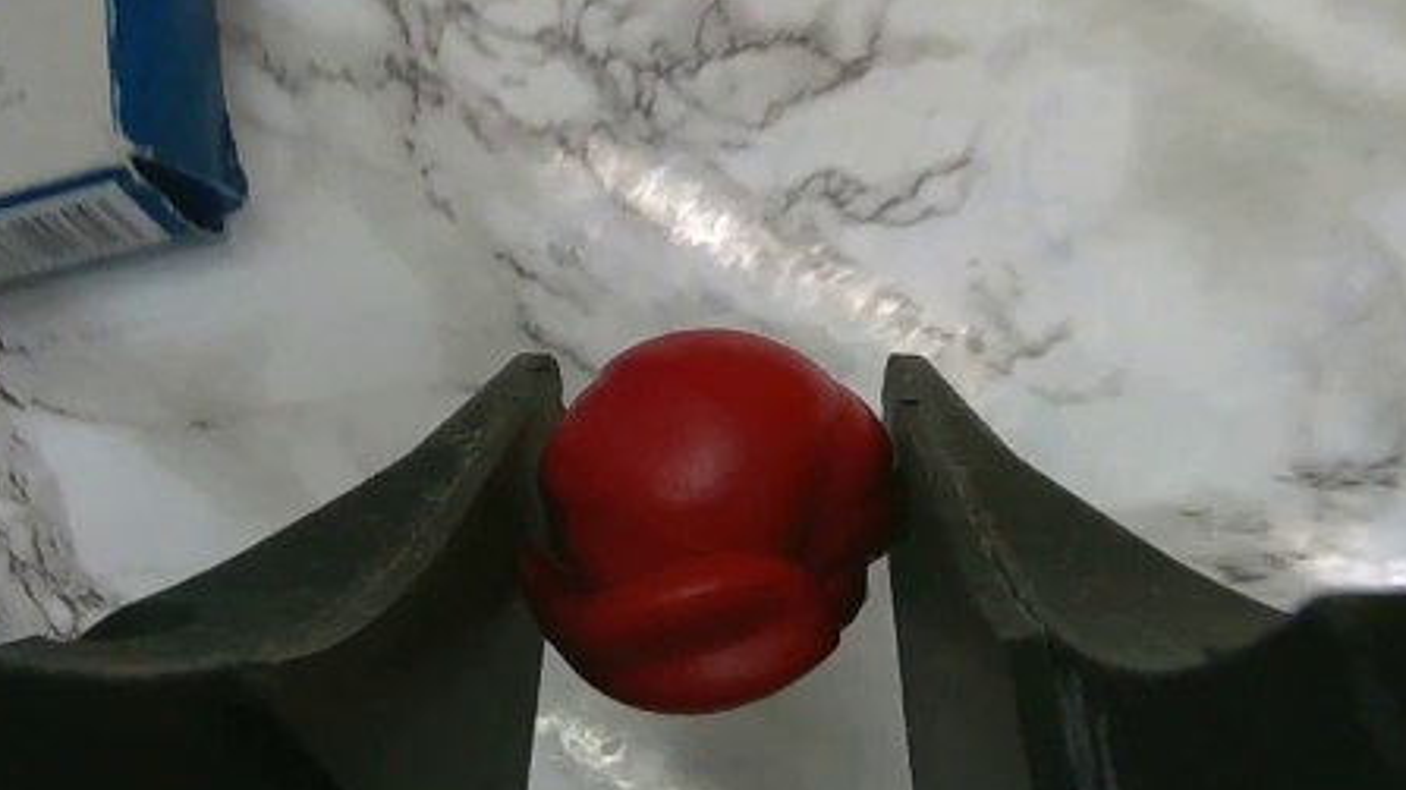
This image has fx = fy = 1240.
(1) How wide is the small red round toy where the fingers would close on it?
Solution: 3.2 centimeters
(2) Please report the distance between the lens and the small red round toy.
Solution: 10.6 centimeters
